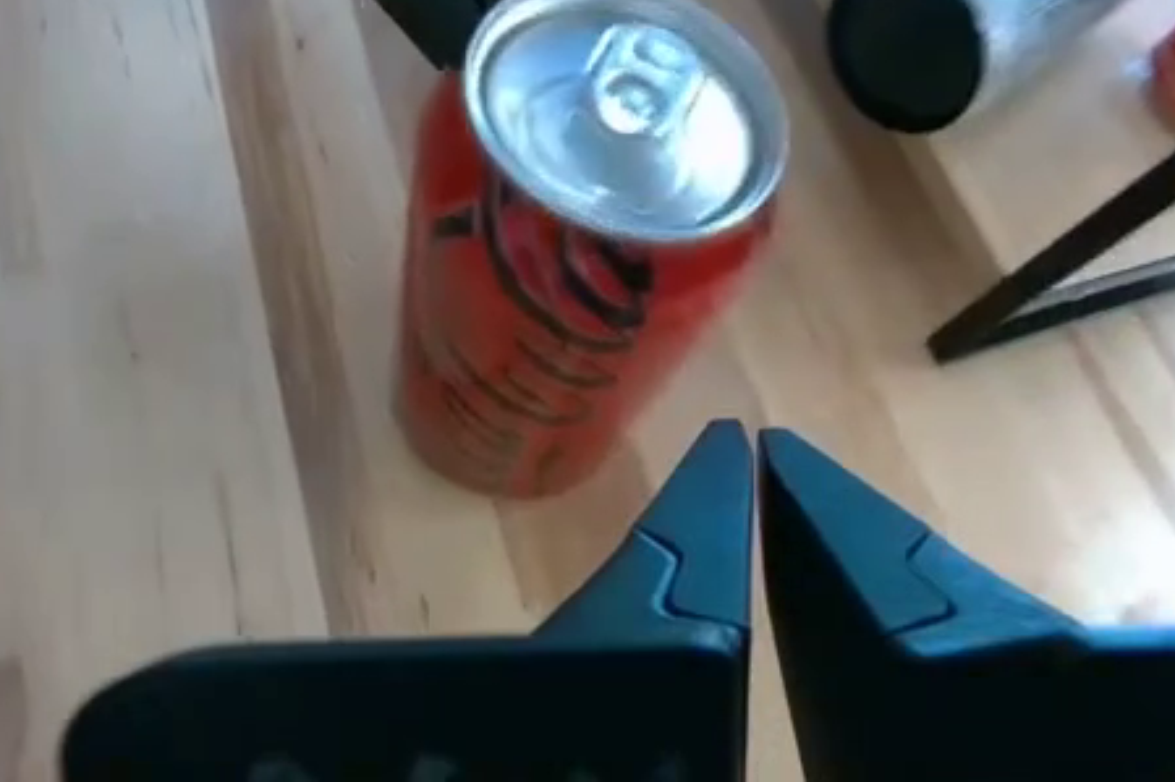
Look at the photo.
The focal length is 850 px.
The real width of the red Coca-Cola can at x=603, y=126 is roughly 5.8cm.
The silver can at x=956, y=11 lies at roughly 23.6cm from the camera.
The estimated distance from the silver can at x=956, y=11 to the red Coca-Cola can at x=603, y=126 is 14.5cm.
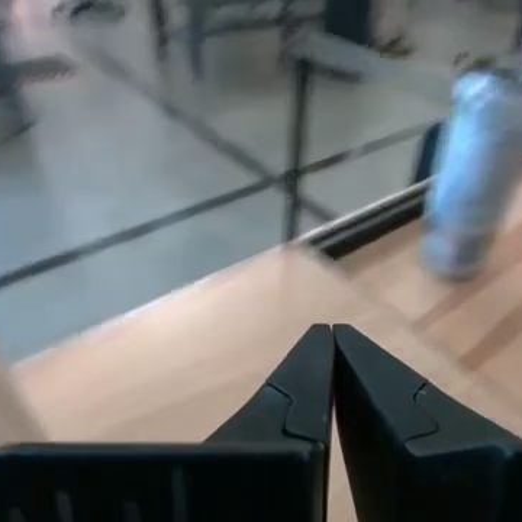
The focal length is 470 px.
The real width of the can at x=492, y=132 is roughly 5.8cm.
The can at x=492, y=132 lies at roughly 30.2cm from the camera.
